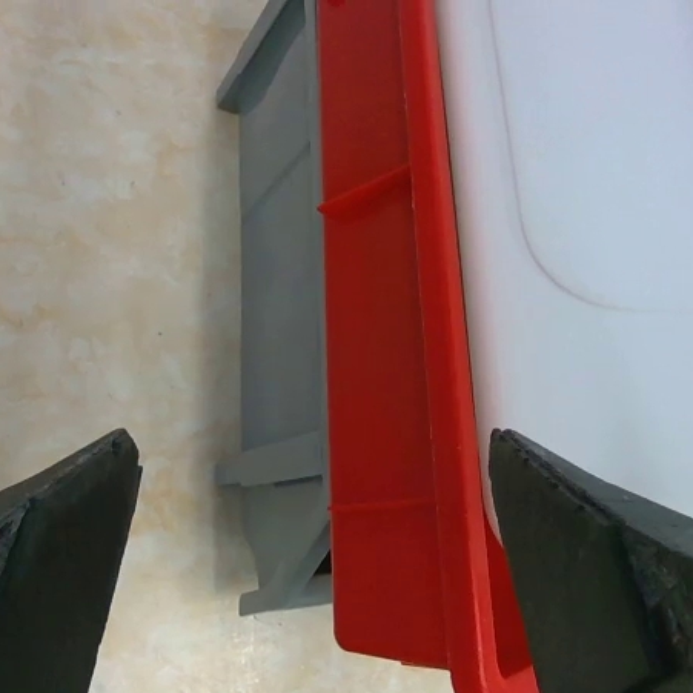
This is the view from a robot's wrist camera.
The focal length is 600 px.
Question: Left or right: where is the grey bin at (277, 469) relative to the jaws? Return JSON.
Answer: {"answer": "left"}

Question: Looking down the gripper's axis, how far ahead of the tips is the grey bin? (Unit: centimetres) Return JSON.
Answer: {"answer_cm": 10.2}

